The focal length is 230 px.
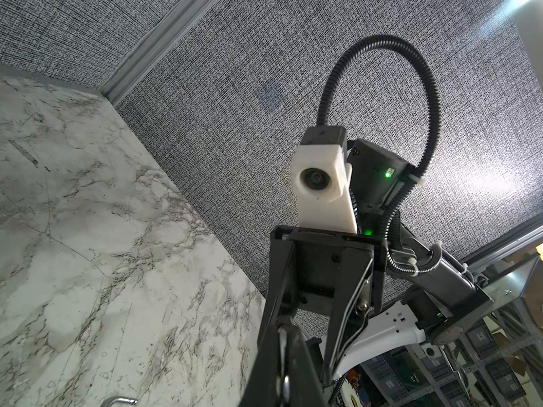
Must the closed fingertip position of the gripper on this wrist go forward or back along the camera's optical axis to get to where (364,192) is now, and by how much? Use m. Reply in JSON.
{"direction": "forward", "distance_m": 0.140}

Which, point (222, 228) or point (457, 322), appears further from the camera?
point (222, 228)

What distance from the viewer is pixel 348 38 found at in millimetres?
596

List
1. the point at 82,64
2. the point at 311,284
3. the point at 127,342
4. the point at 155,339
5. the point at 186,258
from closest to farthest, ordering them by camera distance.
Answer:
the point at 311,284
the point at 127,342
the point at 155,339
the point at 186,258
the point at 82,64

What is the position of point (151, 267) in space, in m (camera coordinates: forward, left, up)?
(0.422, 0.218, -0.111)

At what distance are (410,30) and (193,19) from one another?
0.56 m

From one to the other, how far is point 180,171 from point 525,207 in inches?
41.30

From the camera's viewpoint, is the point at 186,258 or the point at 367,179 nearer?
the point at 367,179

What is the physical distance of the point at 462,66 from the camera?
587mm

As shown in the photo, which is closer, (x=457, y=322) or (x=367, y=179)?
(x=367, y=179)

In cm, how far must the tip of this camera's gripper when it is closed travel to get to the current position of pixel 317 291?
11.4

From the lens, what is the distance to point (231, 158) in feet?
2.27

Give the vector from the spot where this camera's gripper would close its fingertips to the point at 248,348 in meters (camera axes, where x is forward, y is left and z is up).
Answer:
(0.417, 0.055, -0.255)

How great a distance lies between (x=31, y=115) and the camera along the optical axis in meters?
0.40

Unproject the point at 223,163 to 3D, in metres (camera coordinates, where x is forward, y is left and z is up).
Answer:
(0.695, 0.143, 0.111)

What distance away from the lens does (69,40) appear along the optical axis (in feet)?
1.60

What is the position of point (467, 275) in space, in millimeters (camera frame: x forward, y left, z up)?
(365, -328, -113)

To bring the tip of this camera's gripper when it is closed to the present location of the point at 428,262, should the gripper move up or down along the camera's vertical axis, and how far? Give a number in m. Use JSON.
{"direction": "down", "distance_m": 0.021}

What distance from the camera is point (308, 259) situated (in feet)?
0.63

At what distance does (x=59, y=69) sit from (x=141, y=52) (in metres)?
0.18

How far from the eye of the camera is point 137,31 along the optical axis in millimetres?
580

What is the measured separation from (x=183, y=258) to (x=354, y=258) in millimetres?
432

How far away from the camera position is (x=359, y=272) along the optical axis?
0.510 feet

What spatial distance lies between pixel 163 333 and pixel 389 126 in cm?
69.8

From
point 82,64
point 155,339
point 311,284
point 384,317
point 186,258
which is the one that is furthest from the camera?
point 82,64

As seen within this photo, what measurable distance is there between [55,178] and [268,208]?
48.0cm

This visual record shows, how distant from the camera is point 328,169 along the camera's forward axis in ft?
0.48
